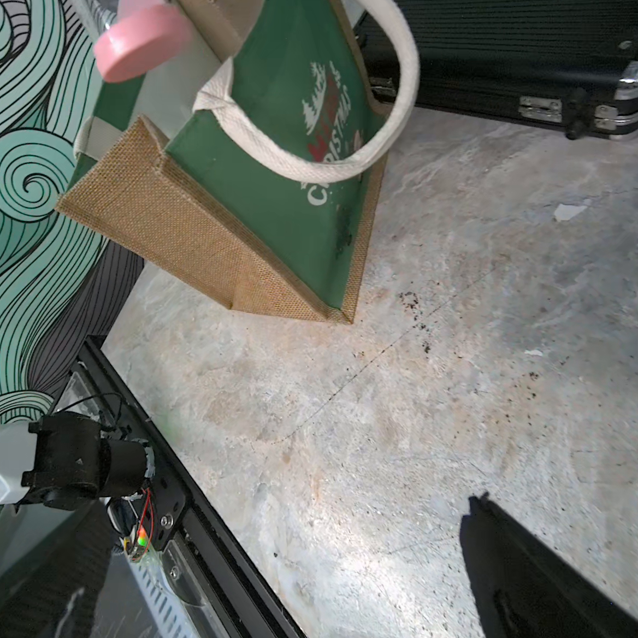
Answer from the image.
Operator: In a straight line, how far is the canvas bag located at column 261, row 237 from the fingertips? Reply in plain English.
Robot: The canvas bag located at column 261, row 237 lies roughly 22.1 cm from the fingertips.
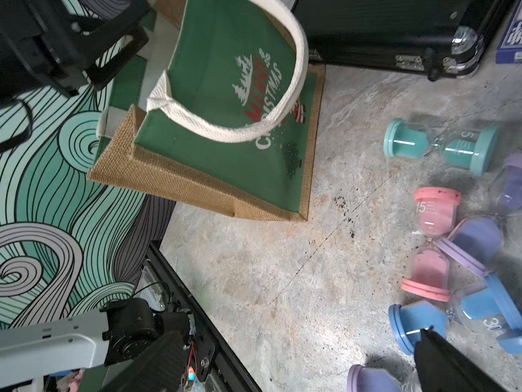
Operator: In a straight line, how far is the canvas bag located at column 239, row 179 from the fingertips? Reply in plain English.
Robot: The canvas bag located at column 239, row 179 lies roughly 22.4 cm from the fingertips.
